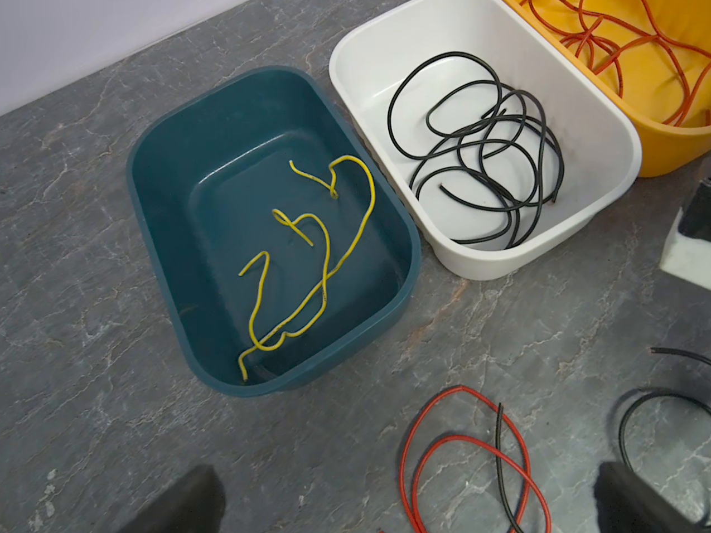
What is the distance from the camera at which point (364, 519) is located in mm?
245

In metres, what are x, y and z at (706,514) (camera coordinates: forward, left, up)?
(0.202, -0.215, -0.142)

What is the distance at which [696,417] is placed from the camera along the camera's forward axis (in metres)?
0.222

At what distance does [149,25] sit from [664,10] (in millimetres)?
583

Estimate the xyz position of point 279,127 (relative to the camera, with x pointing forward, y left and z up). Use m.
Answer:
(0.379, 0.070, 0.125)

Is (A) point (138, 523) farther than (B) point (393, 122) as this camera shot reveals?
No

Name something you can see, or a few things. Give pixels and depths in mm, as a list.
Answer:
- table (31,206): 424 mm
- teal tub (159,188): 341 mm
- white tub (483,261): 232 mm

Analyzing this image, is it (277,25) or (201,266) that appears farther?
(277,25)

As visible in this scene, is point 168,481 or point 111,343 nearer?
point 168,481

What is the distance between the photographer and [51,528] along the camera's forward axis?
28.9cm

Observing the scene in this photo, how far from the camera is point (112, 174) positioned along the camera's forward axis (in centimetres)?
42.1

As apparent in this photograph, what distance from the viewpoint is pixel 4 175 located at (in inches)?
17.76

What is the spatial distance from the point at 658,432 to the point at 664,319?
7.6 cm

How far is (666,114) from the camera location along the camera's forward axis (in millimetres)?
312

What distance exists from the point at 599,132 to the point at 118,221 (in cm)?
43.2

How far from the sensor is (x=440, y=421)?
25.8 centimetres

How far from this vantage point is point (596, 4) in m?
0.379

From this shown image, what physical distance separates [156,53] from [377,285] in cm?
40.3
